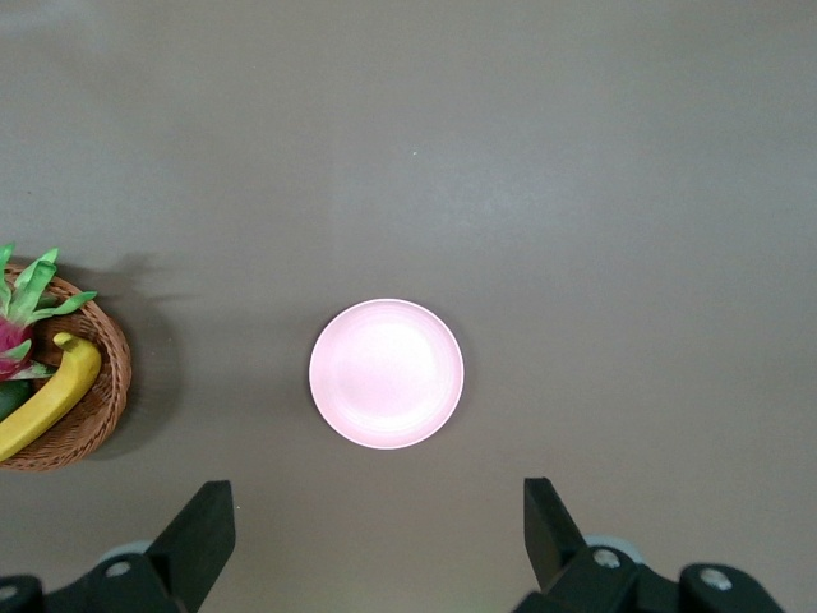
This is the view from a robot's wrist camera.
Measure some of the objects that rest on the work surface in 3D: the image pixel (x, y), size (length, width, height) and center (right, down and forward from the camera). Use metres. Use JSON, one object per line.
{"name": "pink plate", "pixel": [384, 373], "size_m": [0.193, 0.189, 0.017], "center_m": [-0.028, 0.087, 0.646]}

